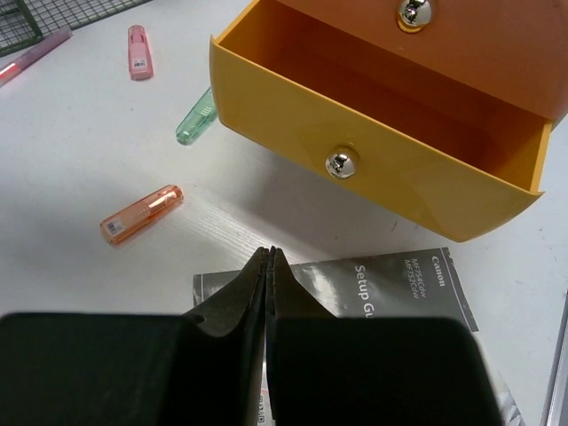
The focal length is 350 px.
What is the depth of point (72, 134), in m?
0.387
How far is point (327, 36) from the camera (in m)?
0.314
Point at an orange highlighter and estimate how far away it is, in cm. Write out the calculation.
Position in the image: (154, 206)
Opposite edges: (103, 236), (180, 190)
Size in the image = sqrt((180 - 103)^2 + (236 - 190)^2) = 90 px
True size ≈ 8.5 cm
Distance from the camera = focal length * true size / size in the image = 350 * 8.5 / 90 = 33.1 cm
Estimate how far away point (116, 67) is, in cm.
42.9
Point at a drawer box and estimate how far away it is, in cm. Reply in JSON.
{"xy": [343, 90], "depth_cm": 30.9}
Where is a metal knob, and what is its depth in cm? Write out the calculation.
Position in the image: (414, 12)
Opposite edges: (398, 16), (431, 16)
Size in the image = 431 - 398 = 33 px
True size ≈ 1.8 cm
Distance from the camera = focal length * true size / size in the image = 350 * 1.8 / 33 = 19.1 cm
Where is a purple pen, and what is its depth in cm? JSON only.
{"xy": [62, 35], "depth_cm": 43.4}
